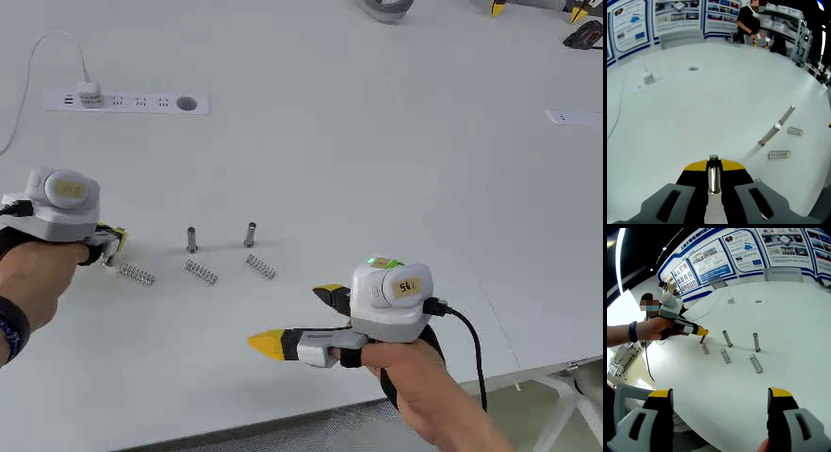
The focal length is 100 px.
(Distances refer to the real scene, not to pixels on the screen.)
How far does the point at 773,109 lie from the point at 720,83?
0.17 metres

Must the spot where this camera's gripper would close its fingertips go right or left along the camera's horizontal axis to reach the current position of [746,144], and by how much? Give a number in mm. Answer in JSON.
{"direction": "right", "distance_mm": 56}

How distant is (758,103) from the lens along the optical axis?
0.25 m

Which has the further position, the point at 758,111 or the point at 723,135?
the point at 758,111

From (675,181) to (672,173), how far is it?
0.01 metres

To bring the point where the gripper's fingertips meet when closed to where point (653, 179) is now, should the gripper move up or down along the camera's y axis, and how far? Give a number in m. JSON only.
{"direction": "down", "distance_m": 0.048}

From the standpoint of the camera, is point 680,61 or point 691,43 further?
point 691,43

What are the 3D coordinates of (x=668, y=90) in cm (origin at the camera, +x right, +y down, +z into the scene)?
(-13.9, -6.0, 24.7)

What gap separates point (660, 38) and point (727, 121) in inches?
34.79

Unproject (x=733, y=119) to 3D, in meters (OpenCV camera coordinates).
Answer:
(0.031, 0.015, 0.207)

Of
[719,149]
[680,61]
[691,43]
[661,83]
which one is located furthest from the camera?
[691,43]

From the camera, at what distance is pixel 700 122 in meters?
0.19

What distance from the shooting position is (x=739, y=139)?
17.6 cm

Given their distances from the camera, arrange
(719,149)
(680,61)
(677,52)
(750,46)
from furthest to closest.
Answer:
1. (750,46)
2. (677,52)
3. (680,61)
4. (719,149)

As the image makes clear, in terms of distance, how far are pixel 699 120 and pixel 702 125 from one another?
0.050 ft

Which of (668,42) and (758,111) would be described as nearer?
(758,111)

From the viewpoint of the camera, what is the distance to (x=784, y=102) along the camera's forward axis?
275mm

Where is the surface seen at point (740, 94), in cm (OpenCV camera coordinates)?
(5.8, -4.6, 26.4)

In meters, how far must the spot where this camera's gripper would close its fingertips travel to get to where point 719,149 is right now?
0.05

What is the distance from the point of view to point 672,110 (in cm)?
20.4

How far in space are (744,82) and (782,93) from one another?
15.5 centimetres

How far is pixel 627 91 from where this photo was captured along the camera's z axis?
0.24 m

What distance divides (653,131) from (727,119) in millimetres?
154

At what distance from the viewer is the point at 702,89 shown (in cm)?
26.2

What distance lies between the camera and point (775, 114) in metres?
0.23

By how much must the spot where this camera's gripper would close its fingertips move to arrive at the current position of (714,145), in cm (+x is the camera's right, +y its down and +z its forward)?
(-0.3, -0.4, 5.1)

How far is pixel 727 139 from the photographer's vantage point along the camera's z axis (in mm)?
175
